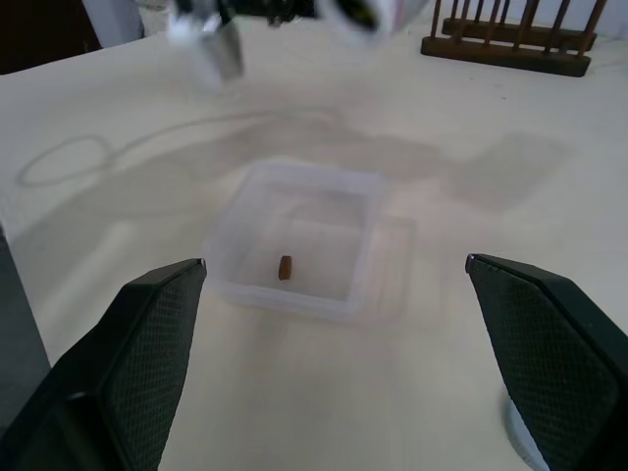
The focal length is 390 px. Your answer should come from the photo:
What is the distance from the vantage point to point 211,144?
40.6 cm

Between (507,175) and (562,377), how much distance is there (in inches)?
12.53

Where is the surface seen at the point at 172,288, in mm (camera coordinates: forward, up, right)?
(81, -12, -28)

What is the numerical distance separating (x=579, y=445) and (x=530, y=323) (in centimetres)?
2.2

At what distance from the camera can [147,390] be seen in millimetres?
67

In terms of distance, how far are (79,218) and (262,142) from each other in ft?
0.61

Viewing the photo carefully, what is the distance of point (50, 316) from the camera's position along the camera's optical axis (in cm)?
26.0

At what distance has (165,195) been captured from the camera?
34.8 cm

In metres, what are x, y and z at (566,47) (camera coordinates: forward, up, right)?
(0.531, 0.257, 0.360)

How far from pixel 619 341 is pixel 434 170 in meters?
0.31

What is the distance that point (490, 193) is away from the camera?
0.33 m

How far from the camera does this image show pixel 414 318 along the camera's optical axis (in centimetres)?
24.3

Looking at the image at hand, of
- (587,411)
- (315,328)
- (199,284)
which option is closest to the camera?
(587,411)

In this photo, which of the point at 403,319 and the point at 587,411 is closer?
the point at 587,411

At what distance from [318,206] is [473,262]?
230 millimetres

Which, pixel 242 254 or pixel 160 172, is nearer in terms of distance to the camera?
pixel 242 254

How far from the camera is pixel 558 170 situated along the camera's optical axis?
13.63 inches

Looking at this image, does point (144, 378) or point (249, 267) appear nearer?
point (144, 378)

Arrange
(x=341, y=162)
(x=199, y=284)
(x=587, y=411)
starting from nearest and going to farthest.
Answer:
(x=587, y=411), (x=199, y=284), (x=341, y=162)

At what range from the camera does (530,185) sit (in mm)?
332

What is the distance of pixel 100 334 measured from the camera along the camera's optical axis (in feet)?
0.21

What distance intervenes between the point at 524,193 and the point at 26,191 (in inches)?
17.68

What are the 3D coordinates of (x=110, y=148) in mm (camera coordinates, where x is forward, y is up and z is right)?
(410, 90, -208)
